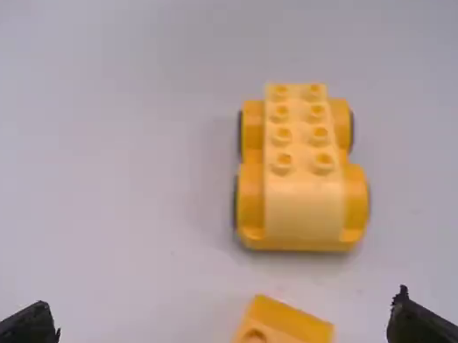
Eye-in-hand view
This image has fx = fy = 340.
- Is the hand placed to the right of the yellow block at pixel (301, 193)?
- no
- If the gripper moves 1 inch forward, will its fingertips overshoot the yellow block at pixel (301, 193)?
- no
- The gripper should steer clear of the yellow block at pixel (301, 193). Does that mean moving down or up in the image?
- down
